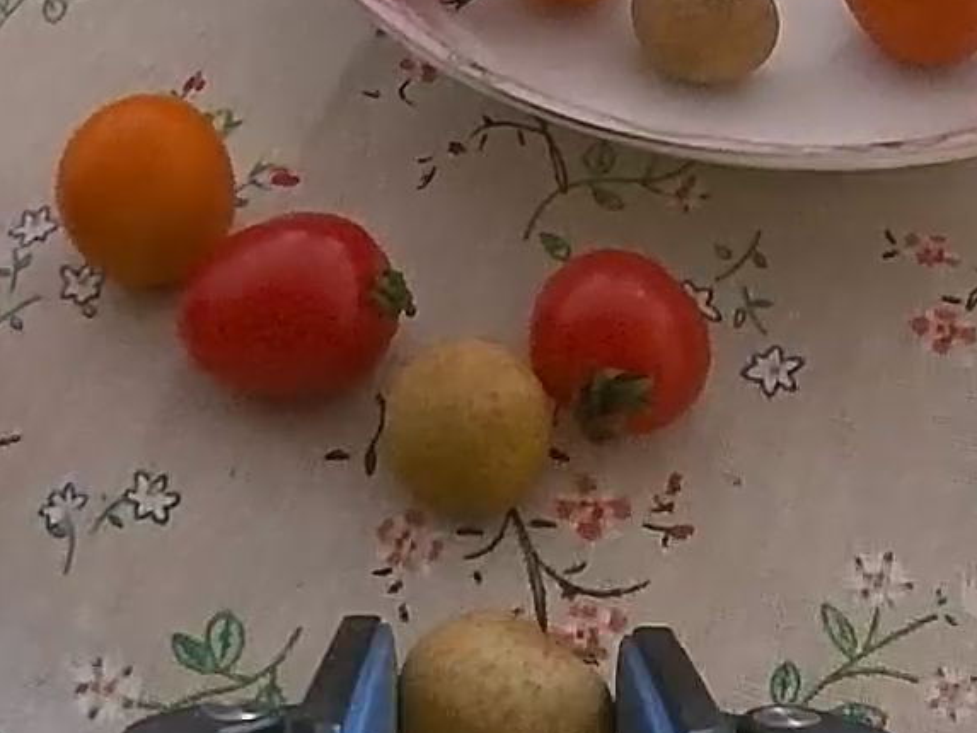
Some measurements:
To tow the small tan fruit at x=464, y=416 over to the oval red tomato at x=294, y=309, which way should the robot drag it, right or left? Left.
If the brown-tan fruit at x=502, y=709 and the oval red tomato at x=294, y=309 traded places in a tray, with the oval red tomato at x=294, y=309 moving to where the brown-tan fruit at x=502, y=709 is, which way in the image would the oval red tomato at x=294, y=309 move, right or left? Right.
